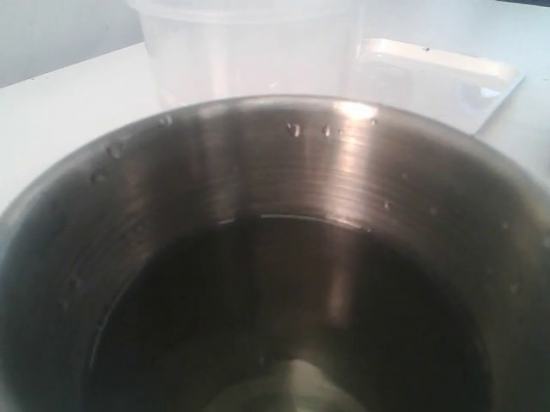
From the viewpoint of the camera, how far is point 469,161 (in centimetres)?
8.5

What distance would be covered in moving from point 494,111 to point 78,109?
0.37m

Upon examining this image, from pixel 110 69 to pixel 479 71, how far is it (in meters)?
0.39

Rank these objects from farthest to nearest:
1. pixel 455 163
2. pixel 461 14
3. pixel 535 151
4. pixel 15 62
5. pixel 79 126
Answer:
pixel 461 14 > pixel 15 62 > pixel 79 126 > pixel 535 151 > pixel 455 163

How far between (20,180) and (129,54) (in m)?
0.27

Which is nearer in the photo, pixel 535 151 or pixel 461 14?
pixel 535 151

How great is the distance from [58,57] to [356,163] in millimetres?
497

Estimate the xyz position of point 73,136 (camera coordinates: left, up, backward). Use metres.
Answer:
(0.161, 0.040, -0.342)

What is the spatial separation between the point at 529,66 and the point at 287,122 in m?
0.45

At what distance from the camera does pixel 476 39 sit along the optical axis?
20.75 inches

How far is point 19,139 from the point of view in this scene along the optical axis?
0.34 m

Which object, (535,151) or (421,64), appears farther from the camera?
(421,64)

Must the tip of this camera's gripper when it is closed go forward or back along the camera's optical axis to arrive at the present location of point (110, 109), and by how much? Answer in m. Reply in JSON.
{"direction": "forward", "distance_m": 0.266}

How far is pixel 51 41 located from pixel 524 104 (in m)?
0.49

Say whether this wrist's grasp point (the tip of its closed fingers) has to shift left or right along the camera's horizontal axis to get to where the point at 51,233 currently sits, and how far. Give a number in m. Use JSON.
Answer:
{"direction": "left", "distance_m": 0.041}

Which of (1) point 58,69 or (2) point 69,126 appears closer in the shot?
(2) point 69,126

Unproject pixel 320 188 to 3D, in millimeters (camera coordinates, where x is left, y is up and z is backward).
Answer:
(-12, 0, -108)

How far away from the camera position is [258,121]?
0.323 feet

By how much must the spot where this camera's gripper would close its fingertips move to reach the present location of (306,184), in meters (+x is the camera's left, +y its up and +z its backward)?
(-0.007, 0.033, 0.012)

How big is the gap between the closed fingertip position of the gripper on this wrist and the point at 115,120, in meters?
0.29

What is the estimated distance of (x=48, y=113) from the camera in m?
0.38

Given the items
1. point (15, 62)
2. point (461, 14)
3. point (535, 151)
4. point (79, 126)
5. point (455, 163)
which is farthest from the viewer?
point (461, 14)

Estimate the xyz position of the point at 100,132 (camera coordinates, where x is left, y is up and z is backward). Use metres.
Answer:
(0.141, 0.044, -0.348)

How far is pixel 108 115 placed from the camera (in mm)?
374

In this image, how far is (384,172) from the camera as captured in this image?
9.9 centimetres

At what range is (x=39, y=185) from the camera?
0.239ft

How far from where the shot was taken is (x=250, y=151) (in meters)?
0.10
